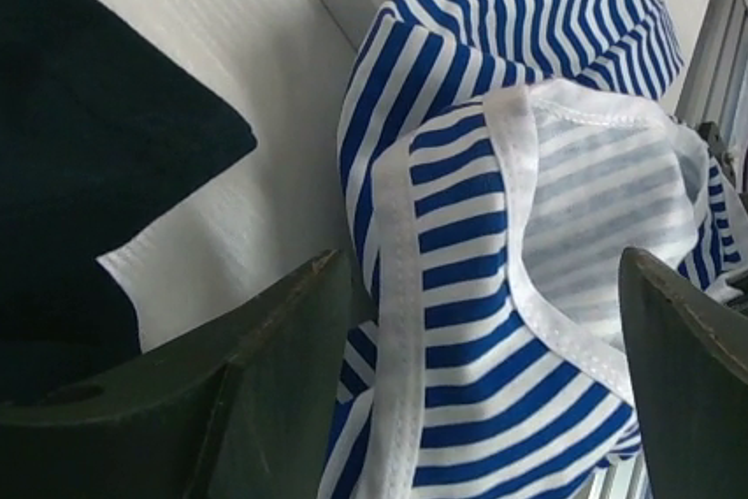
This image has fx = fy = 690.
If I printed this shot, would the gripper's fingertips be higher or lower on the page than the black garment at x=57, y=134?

In the shot, the gripper's fingertips appear lower than the black garment at x=57, y=134.

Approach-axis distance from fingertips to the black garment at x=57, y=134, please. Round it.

It's 1 cm.

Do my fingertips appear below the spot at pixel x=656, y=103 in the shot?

Yes.

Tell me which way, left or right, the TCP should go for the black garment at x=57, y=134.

Confirmed: left.

